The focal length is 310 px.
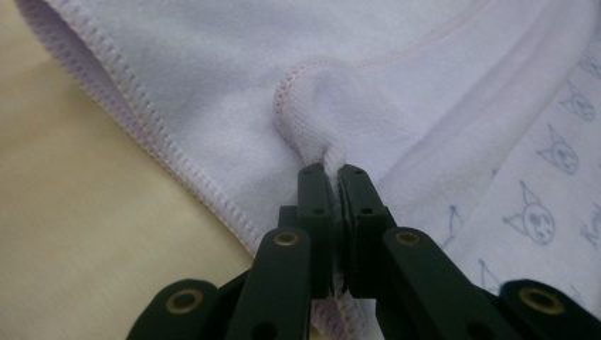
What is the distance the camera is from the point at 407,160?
0.130 metres

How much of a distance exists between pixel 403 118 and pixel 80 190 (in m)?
0.145

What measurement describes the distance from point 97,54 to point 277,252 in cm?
8.3

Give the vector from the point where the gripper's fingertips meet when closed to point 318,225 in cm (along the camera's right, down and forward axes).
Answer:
(-0.5, 0.6, -3.8)

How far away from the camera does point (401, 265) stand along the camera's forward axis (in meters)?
0.061

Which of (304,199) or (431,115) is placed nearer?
(304,199)

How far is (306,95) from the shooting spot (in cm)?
12.0

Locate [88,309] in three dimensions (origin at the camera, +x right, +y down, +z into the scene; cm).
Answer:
(-7.7, 5.1, 11.1)

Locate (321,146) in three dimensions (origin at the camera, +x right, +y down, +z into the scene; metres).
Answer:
(0.007, -0.008, 0.110)

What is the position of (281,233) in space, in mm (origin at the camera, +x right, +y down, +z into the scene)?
(-4, 15, 71)

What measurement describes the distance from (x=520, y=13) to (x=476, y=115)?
0.118 metres

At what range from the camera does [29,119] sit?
13.1cm

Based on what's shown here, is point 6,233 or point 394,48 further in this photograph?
point 394,48

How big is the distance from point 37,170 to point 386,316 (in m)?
0.142

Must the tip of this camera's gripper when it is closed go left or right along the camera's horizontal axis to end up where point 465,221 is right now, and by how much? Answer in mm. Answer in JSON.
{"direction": "right", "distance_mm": 58}

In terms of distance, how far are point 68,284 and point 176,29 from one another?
3.98 inches

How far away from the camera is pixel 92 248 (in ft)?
0.391

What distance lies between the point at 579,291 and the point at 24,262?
0.225 metres

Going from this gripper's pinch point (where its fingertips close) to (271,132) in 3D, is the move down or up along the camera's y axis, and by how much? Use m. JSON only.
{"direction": "up", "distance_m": 0.022}

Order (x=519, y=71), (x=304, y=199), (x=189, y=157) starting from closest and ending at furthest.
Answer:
(x=304, y=199)
(x=189, y=157)
(x=519, y=71)

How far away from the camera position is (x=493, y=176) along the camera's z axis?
147 mm

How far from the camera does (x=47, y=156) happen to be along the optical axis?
12.8cm

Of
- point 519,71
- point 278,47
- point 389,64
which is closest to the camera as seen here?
point 278,47

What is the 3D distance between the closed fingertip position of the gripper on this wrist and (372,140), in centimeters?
3.4

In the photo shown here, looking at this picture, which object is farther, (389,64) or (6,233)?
(389,64)

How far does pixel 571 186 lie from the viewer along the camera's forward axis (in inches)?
6.46

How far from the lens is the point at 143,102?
9.9cm
